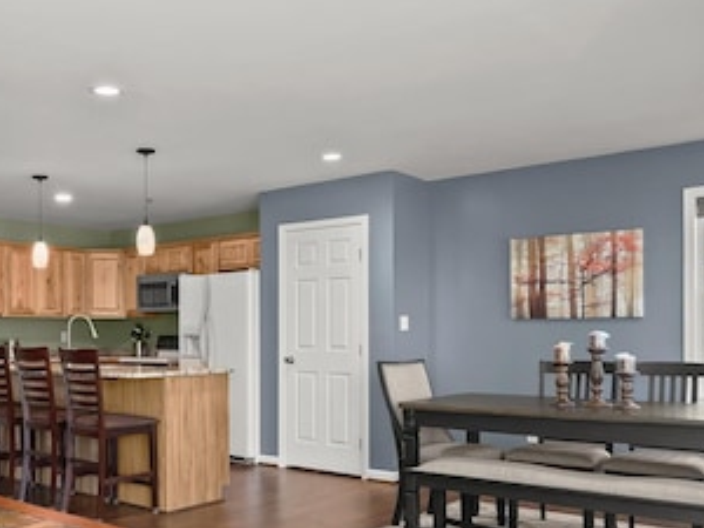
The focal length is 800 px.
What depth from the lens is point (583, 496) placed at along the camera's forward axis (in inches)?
146

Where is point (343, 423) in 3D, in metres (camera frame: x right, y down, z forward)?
(-0.09, 1.31, 6.55)

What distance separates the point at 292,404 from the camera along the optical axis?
22.6ft

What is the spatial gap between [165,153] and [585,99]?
264 centimetres

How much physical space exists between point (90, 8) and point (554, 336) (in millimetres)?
4443

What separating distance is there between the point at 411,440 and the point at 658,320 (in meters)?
2.41

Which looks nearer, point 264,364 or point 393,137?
point 393,137

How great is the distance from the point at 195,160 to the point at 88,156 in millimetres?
779

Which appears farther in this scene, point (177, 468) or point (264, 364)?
point (264, 364)

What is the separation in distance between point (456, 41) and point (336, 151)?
81.9 inches

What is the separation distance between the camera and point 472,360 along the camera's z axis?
266 inches

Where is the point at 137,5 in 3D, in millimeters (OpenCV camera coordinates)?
(-842, -1004, 3091)

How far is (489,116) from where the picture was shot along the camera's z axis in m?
5.05

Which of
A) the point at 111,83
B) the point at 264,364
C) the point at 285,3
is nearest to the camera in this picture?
the point at 285,3

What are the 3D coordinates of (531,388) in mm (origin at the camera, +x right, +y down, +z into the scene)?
(1325, 970, 6453)

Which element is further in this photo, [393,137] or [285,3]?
[393,137]

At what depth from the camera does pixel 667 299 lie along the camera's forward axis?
5.99 meters

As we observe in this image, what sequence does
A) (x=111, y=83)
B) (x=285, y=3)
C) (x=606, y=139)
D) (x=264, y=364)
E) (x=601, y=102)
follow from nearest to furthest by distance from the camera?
1. (x=285, y=3)
2. (x=111, y=83)
3. (x=601, y=102)
4. (x=606, y=139)
5. (x=264, y=364)

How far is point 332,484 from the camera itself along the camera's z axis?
241 inches

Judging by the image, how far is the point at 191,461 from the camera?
17.1ft

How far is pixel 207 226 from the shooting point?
8.36m

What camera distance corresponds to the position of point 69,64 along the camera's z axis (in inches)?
144

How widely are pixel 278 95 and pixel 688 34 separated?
187 cm
